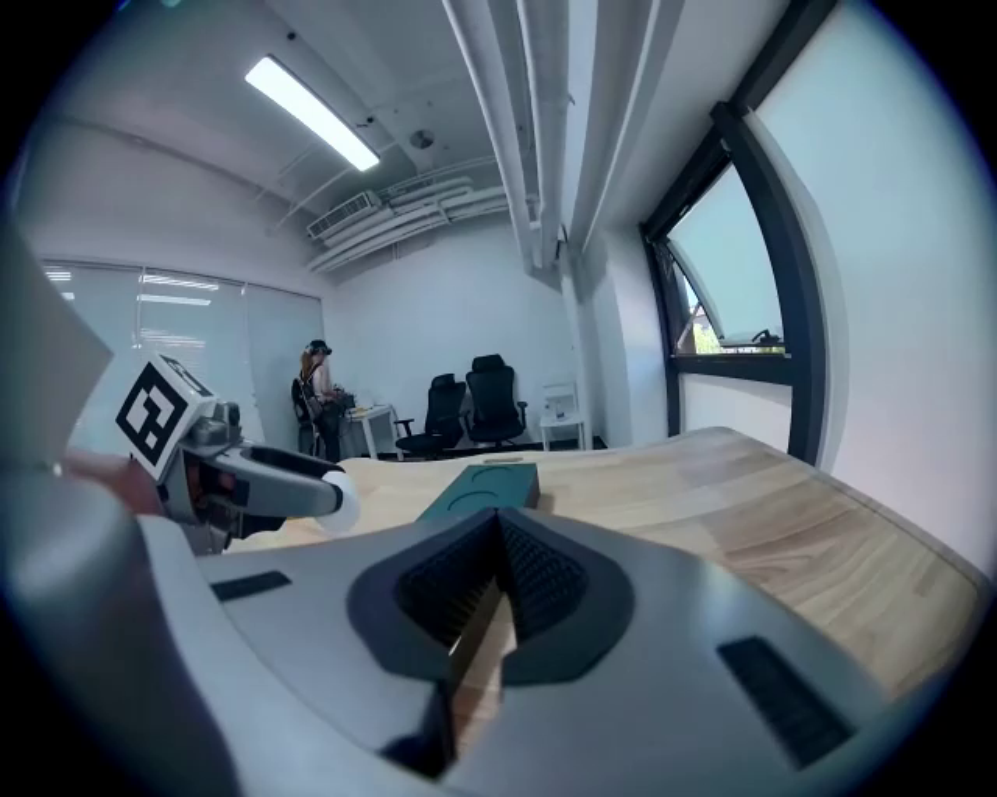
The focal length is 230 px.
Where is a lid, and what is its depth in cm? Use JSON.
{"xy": [485, 492], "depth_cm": 37.2}
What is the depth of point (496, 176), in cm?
206.5
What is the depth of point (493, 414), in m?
2.48
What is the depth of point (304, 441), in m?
2.22
